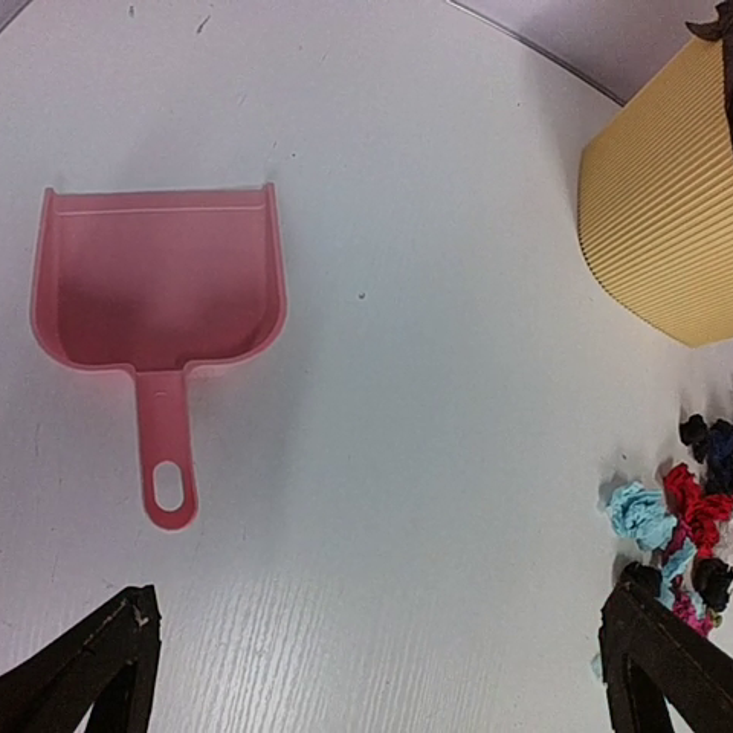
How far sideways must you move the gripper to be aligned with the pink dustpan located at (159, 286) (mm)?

126 mm left

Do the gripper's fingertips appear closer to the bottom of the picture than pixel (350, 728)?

no

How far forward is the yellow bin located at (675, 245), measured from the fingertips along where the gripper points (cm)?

27.4 cm

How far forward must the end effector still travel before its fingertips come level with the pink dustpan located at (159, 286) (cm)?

20.5 cm

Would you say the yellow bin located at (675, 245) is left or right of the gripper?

right

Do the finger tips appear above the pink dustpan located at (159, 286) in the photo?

no

